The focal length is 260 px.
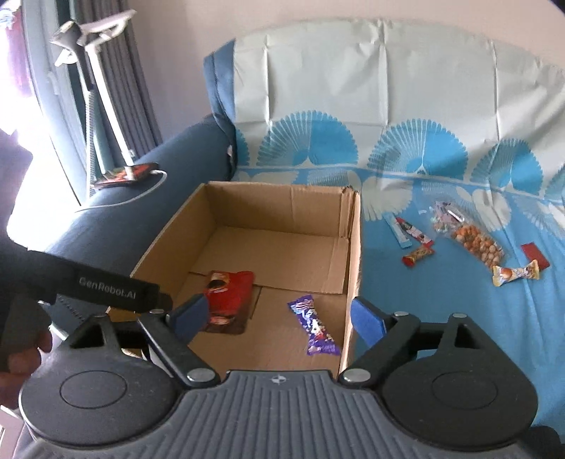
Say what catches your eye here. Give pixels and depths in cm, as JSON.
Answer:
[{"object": "phone", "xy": [124, 174], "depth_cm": 47.3}, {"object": "fan-patterned cloth", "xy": [388, 106], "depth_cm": 56.5}, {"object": "purple bar", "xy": [314, 325], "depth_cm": 31.4}, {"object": "open cardboard box", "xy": [275, 208], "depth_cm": 47.5}, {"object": "small red bar", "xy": [418, 255], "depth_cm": 43.9}, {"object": "red pouch", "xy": [230, 293], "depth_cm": 39.7}]

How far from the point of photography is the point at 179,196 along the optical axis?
52.2 centimetres

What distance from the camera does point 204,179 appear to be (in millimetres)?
609

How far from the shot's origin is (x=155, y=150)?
1.950 feet

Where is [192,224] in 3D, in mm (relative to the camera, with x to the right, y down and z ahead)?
(-154, -21, 450)

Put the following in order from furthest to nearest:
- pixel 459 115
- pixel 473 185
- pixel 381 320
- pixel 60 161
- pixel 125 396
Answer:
pixel 60 161, pixel 473 185, pixel 459 115, pixel 381 320, pixel 125 396

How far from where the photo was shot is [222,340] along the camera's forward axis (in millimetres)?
346

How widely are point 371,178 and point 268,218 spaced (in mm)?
293

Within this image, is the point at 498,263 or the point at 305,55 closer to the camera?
the point at 498,263

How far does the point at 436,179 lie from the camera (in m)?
0.57

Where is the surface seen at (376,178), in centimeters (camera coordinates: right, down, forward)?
(23.7, -14.2, 61.4)

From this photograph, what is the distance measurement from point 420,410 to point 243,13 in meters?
0.96

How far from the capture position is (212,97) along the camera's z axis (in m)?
0.68

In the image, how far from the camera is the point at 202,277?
43.7 centimetres

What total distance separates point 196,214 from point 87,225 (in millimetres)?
205

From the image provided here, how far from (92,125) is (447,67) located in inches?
40.53

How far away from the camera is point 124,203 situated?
0.40 meters

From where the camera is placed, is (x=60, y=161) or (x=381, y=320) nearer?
(x=381, y=320)
